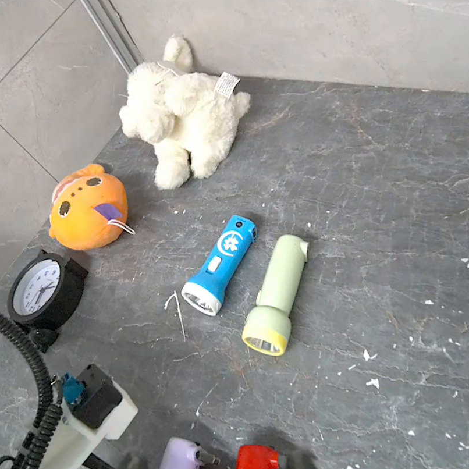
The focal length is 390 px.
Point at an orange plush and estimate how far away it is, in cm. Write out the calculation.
Position in the image: (91, 199)
Edge pixels: (51, 212), (127, 201)
Span in pixels = √((127 − 51)² + (212 − 201)²) = 77 px
Actual span ≈ 10.4 cm
Distance from the camera = focal length × actual span ÷ span in pixels = 390 × 10.4 ÷ 77 = 52.7 cm
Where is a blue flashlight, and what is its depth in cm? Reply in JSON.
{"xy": [203, 291], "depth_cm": 43.4}
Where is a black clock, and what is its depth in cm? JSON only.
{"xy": [48, 286], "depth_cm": 56.2}
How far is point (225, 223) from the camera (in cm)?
52.7
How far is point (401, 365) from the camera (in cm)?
35.3
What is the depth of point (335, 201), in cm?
47.0
